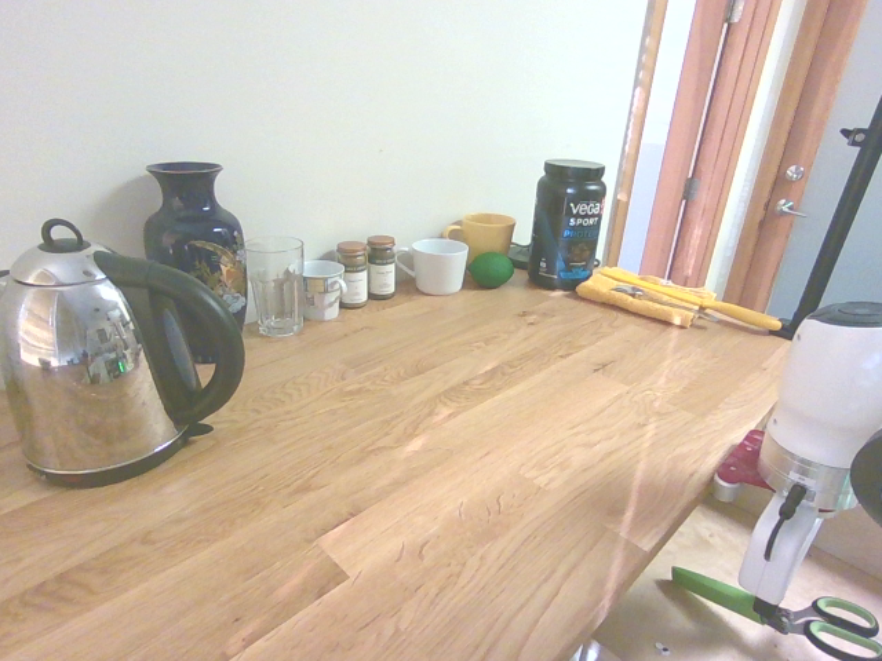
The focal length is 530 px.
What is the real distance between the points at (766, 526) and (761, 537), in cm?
1.1
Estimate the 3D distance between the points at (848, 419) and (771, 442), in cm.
7.2
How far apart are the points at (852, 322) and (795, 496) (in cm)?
15.9
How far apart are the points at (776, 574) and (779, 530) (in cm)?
4.4
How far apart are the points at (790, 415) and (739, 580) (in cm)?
15.6
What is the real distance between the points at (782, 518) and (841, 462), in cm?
6.9
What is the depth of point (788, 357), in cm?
46.7
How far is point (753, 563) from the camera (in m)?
0.466
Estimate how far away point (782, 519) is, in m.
0.445
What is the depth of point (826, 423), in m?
0.441
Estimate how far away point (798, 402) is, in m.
0.454
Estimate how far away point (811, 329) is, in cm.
44.4
